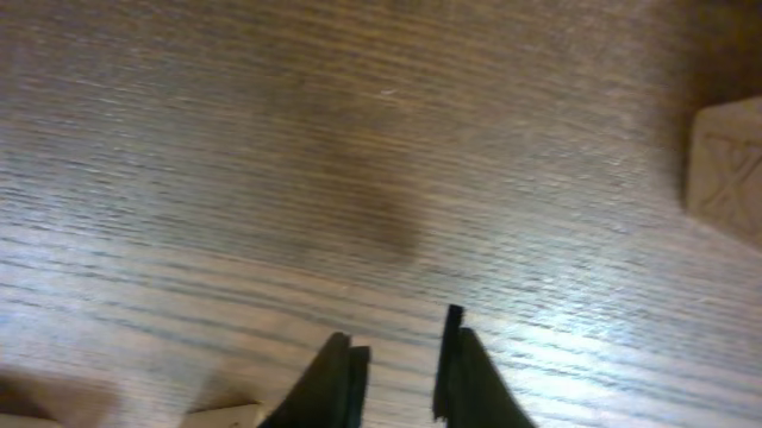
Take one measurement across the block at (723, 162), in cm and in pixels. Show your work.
Physical span ≈ 3.1 cm
Opposite edges: (723, 105), (723, 231)
Span in the image = 231 - 105 = 126 px
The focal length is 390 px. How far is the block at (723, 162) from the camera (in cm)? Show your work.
Depth = focal length × physical span / span in the image = 390 × 3.1 / 126 = 9.6 cm
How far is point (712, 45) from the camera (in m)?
0.091
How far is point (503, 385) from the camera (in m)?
0.065
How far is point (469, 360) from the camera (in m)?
0.073
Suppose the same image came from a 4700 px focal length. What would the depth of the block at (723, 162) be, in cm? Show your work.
Depth = focal length × physical span / span in the image = 4700 × 3.1 / 126 = 115.6 cm
